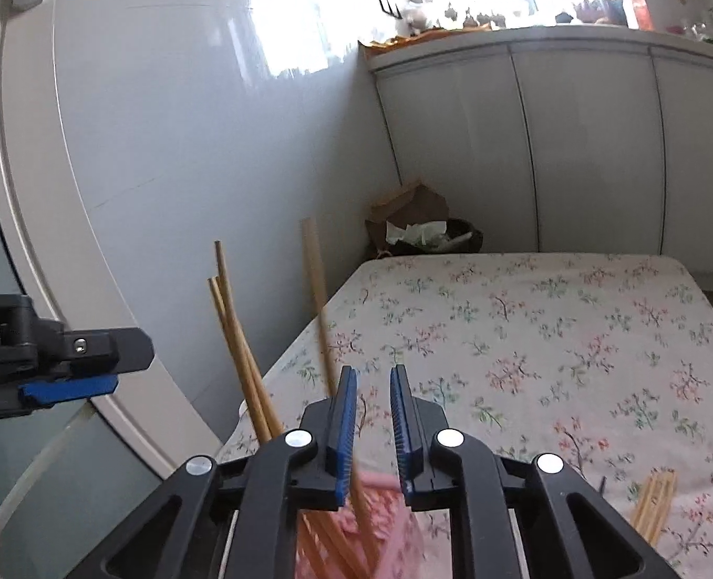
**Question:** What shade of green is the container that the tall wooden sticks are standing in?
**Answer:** The container isn't green; it's pink.

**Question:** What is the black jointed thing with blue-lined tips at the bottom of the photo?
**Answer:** It's a gripper with two fingers.

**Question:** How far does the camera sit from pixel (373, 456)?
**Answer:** around 0.254 m

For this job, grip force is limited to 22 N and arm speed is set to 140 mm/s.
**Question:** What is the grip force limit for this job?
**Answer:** 22 N

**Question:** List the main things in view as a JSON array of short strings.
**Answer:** ["black and blue gripper", "wooden sticks", "pink container", "floral tablecloth", "dark container with brown paper", "pale wall panels"]

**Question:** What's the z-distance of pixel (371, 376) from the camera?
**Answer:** around 0.344 m

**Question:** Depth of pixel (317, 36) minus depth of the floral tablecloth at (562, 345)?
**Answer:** around 0.301 m

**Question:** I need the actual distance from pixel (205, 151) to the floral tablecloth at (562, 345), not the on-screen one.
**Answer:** around 0.535 m

